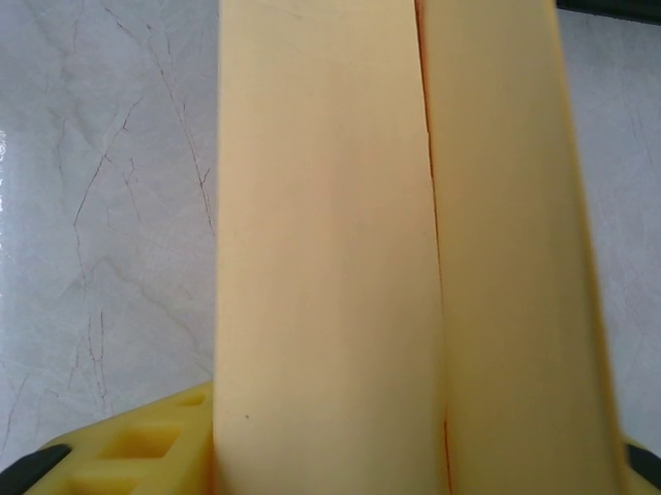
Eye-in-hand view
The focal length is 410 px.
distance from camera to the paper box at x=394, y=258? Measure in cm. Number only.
7.4
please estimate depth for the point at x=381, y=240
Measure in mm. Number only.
74
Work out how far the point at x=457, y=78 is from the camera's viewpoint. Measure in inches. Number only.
2.9
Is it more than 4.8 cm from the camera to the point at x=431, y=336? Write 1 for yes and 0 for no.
1
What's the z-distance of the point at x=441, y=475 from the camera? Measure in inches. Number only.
2.6
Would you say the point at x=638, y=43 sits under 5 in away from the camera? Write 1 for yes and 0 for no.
0
